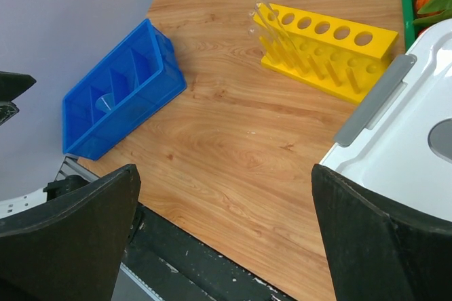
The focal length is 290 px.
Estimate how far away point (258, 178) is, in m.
0.491
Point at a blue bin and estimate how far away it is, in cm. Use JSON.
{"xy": [155, 80], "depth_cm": 61.1}
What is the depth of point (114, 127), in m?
0.685
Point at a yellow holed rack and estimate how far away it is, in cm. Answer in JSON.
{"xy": [326, 50], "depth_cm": 40.5}
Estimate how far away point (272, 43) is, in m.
0.480
